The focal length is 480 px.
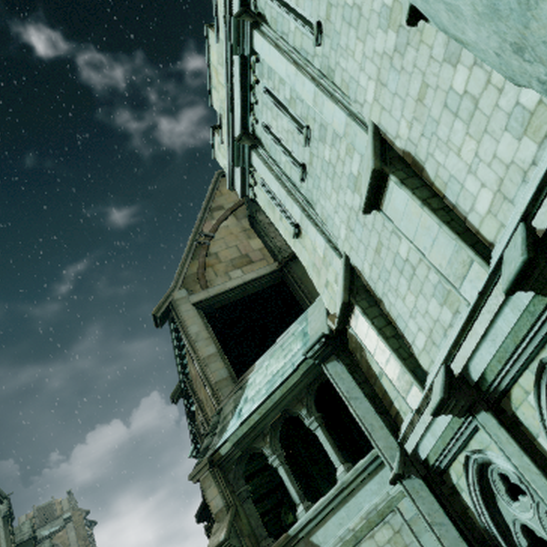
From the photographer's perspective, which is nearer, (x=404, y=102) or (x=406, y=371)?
(x=404, y=102)

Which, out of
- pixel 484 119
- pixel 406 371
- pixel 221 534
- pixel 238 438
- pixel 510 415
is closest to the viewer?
pixel 484 119

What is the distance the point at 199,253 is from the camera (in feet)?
62.7

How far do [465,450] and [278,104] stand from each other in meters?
8.32

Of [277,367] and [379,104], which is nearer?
[379,104]

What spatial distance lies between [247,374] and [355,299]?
20.1ft

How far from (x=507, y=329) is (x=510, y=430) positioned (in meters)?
1.78

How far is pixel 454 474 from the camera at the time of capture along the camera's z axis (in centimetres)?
939

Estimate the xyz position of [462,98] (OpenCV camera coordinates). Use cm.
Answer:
(244, -227, 571)

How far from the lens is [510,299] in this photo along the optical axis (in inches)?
235

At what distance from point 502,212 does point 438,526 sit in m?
6.59

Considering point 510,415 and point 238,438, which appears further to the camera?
point 238,438

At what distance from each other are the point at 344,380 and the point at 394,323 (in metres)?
2.37

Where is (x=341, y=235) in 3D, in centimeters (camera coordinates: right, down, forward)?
(152, -87, 1040)

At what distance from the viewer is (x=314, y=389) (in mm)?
12549

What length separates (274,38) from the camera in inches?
390

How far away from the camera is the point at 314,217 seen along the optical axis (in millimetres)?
11290

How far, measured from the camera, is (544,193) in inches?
184

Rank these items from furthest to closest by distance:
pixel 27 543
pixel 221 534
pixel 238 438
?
pixel 27 543 → pixel 238 438 → pixel 221 534

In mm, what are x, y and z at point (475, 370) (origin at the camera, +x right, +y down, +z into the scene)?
(3073, 1444, 7192)

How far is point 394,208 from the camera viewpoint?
730cm

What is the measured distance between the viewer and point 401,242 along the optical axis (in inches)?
323

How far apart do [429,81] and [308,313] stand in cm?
838
